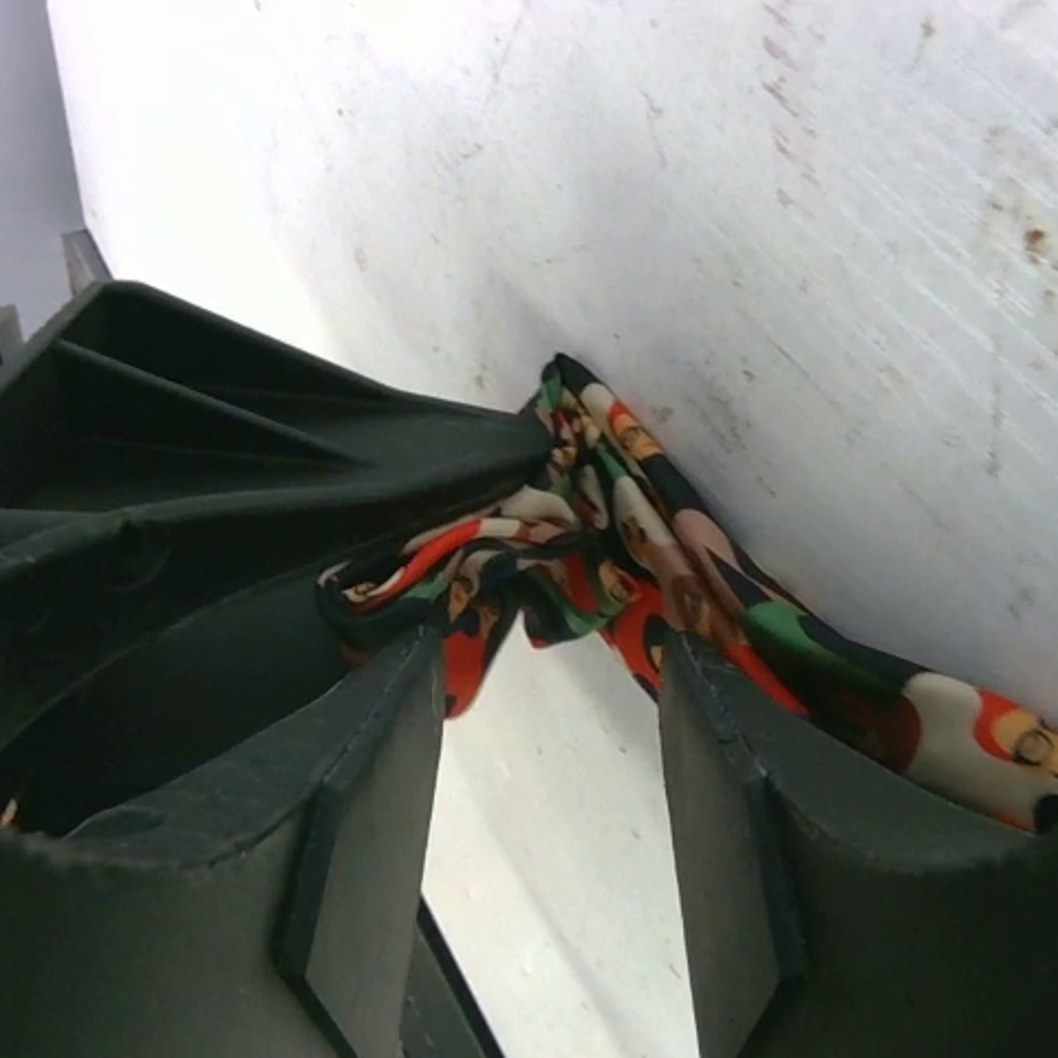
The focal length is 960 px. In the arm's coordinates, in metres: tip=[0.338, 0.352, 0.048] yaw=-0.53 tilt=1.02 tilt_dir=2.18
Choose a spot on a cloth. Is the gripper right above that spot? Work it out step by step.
Cloth: pixel (605, 556)
Spot straight below the gripper: (662, 599)
Offset right in the picture ≈ -0.017 m
Offset up in the picture ≈ -0.001 m
Picture right, in the arm's axes = (cos(yaw), sin(yaw)) = (cos(-0.53), sin(-0.53)) = (0.863, -0.506)
Picture up, in the arm's axes = (-sin(yaw), cos(yaw)) = (0.506, 0.863)
Move = offset right · picture right + offset up · picture up = -0.017 · (0.863, -0.506) + (-0.001) · (0.506, 0.863) = (-0.015, 0.008) m
New position = tip + move = (0.338, 0.352) + (-0.015, 0.008) = (0.323, 0.360) m
Distance to move = √((-0.015)² + 0.008²) = 0.017 m
Lined up (within 0.02 m)? 0.017 < 0.02, so yes
